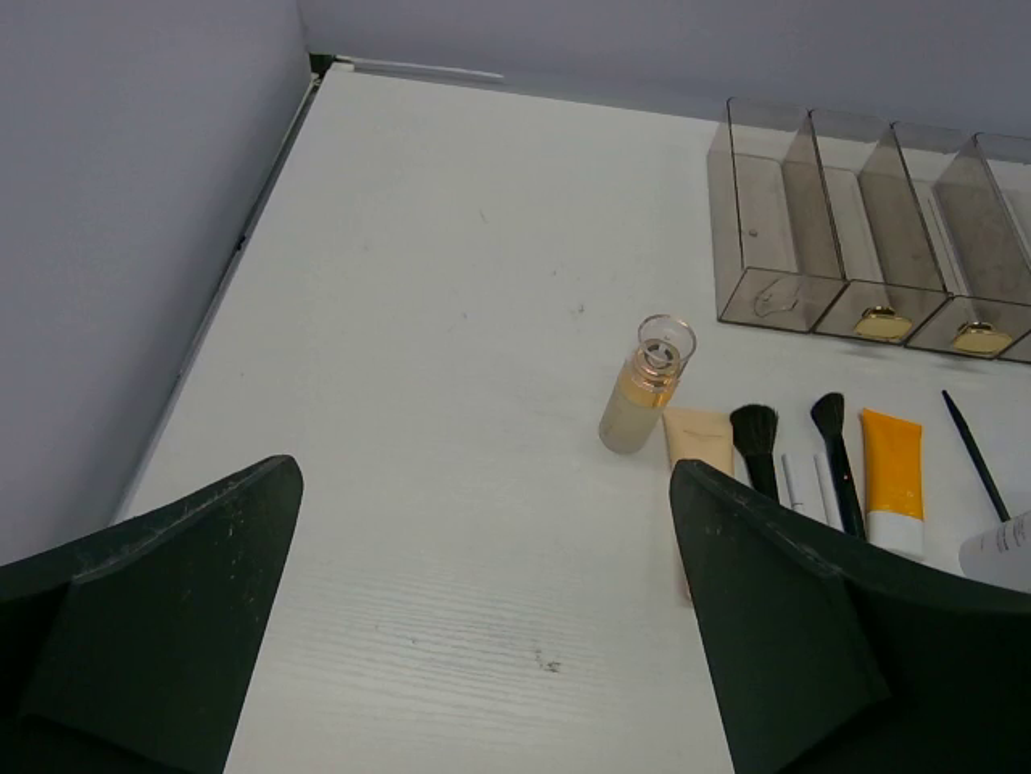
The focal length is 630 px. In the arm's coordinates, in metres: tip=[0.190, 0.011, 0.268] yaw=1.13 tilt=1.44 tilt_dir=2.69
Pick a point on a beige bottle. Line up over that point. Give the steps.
Beige bottle: at (650, 389)
Going straight down, the gripper lands at: (472, 661)
Gap right in the picture ≈ 0.102 m
Gap up in the picture ≈ 0.143 m
Picture right, in the arm's axes = (cos(yaw), sin(yaw)) = (cos(1.13), sin(1.13)) = (0.427, 0.904)
Picture up, in the arm's axes = (-sin(yaw), cos(yaw)) = (-0.904, 0.427)
Move = gap right * picture right + gap up * picture up = 0.102 * (0.427, 0.904) + 0.143 * (-0.904, 0.427) = (-0.086, 0.153) m
New position = tip + move = (0.190, 0.011) + (-0.086, 0.153) = (0.104, 0.164) m
Length of the move = sqrt((-0.086)^2 + 0.153^2) = 0.176 m
Already lined up (within 0.02 m)? 0.176 >= 0.02, so no
